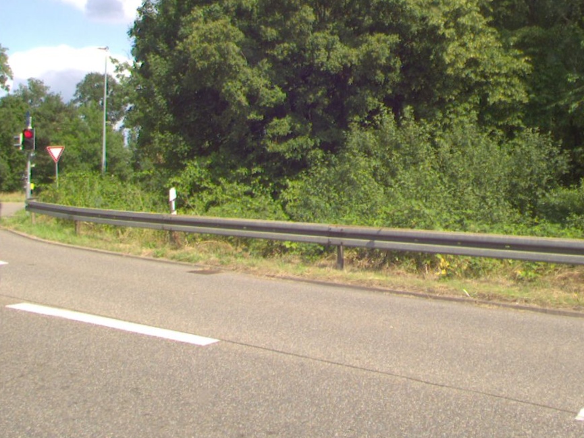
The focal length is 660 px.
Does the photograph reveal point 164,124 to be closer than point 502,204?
No

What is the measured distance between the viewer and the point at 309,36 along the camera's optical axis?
21.0m

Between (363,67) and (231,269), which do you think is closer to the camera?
(231,269)

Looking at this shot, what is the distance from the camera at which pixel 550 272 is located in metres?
9.55

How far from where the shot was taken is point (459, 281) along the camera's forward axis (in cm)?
934

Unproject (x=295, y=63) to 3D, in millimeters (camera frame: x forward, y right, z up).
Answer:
(25087, 129, 5752)

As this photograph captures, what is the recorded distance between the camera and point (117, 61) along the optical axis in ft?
145

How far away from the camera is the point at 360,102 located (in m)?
22.0

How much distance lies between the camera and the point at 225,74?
842 inches

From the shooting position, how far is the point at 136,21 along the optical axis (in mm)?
30711

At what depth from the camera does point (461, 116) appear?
2359 centimetres

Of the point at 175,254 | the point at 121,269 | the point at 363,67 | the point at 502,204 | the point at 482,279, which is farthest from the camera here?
the point at 363,67

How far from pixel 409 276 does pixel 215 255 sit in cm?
356

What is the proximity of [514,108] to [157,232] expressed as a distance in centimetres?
1483

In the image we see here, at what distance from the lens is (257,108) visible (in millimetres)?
21465

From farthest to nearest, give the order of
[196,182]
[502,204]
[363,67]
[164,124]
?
[164,124] > [196,182] > [363,67] > [502,204]

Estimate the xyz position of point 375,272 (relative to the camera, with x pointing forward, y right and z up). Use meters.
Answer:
(10.16, 1.27, -0.77)

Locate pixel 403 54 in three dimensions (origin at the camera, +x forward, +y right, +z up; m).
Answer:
(27.98, 4.78, 6.81)

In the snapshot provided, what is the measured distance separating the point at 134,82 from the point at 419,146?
3036cm

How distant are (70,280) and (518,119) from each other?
60.5 feet

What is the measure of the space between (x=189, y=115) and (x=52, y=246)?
1330cm

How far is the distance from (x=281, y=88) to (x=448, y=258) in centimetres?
1306

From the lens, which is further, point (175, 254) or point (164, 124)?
point (164, 124)
